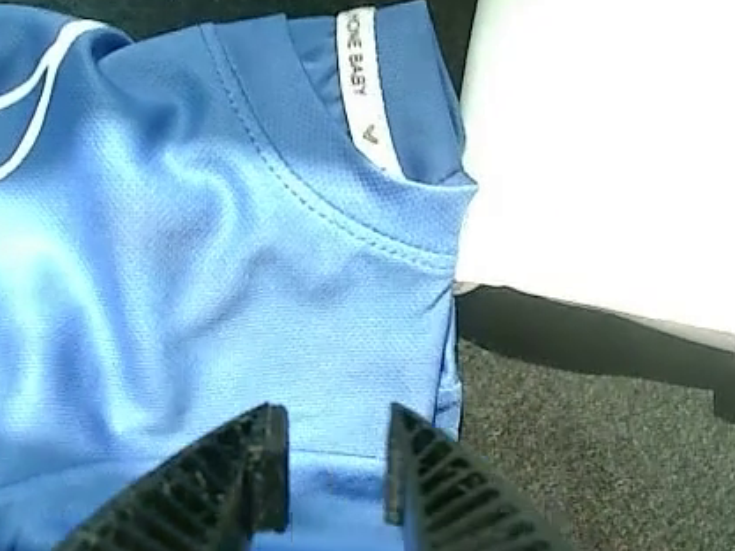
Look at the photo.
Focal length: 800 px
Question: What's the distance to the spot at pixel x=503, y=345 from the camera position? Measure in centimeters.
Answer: 25.6 centimeters

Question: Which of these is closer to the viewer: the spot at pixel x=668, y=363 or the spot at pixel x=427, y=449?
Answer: The spot at pixel x=427, y=449

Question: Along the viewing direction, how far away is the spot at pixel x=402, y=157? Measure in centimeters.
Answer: 23.2 centimeters

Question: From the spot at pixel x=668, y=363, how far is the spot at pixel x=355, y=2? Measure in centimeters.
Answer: 15.3 centimeters

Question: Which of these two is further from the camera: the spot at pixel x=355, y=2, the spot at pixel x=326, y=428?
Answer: The spot at pixel x=355, y=2

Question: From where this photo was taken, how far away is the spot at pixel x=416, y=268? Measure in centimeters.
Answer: 23.0 centimeters

